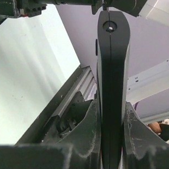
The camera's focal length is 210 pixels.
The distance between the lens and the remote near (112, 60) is 8.1 centimetres.
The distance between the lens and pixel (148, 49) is 80.0 centimetres.
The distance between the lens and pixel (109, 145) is 10.5 centimetres.
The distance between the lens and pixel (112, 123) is 9.8 centimetres.
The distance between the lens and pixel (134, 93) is 50.6 centimetres.
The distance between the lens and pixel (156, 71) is 48.5 centimetres.
